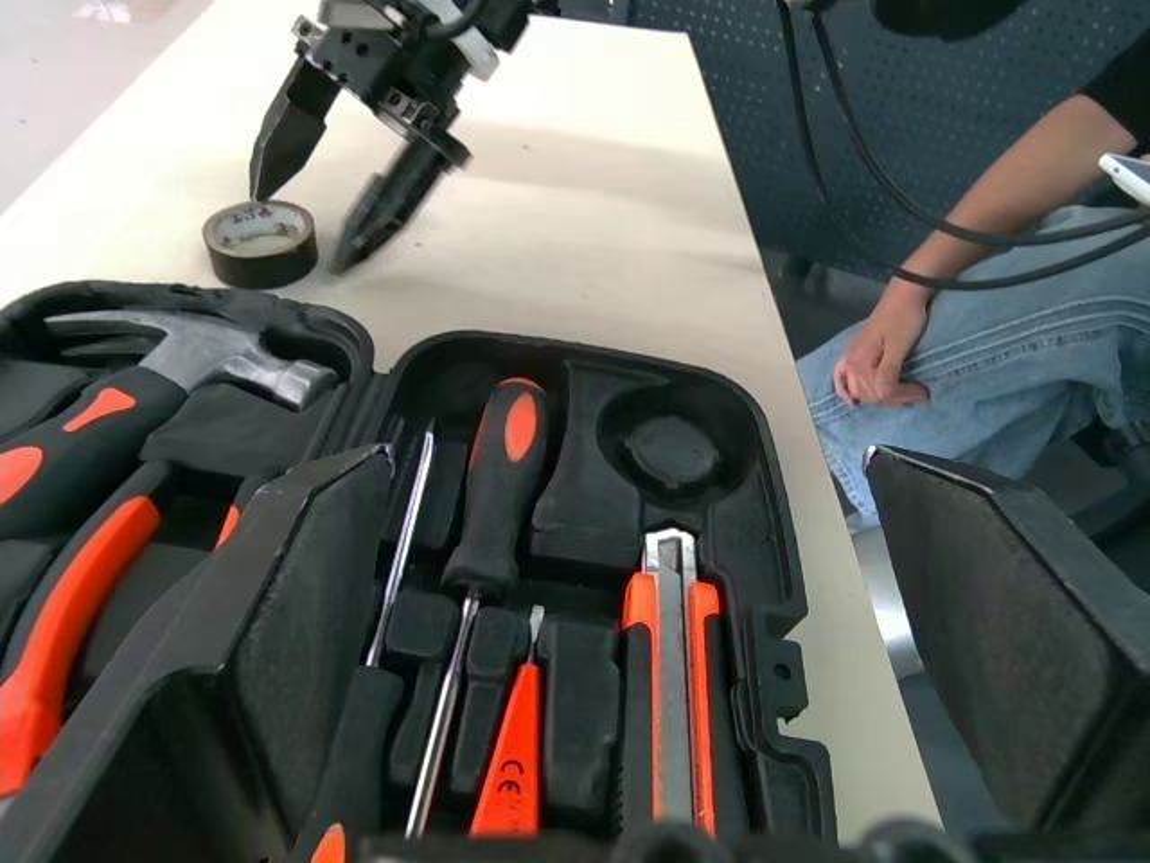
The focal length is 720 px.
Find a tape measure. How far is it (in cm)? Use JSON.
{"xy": [261, 243], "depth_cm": 32.1}
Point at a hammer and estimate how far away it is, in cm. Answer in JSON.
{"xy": [65, 462], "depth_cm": 21.5}
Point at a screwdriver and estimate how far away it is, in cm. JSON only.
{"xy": [505, 466], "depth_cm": 23.6}
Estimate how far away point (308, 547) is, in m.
0.07
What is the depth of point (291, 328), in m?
0.27
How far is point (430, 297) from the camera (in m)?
0.32
